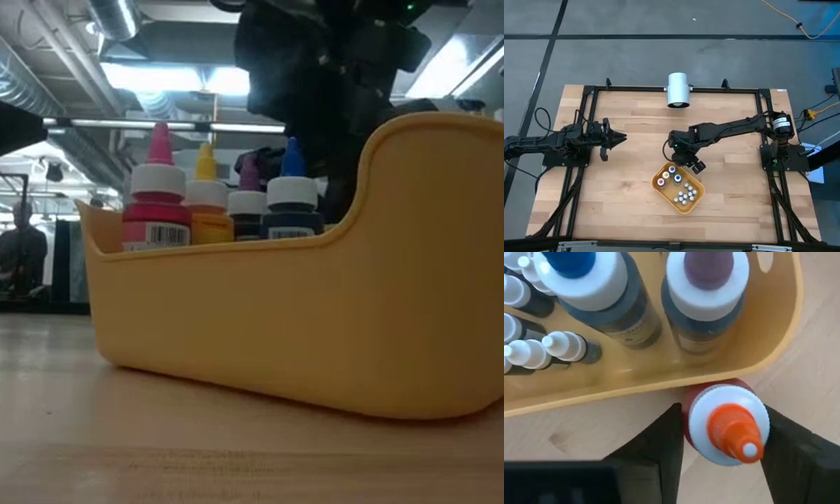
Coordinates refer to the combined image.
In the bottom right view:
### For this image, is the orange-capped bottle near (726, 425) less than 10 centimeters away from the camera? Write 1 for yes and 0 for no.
1

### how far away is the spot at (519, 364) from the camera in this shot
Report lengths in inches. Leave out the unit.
5.2

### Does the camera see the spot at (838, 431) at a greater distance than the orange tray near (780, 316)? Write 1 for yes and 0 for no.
1

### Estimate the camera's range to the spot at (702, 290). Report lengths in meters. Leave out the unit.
0.069

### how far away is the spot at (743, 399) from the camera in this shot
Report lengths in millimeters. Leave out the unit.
70

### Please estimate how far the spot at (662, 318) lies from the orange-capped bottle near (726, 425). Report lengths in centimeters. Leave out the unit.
11.8

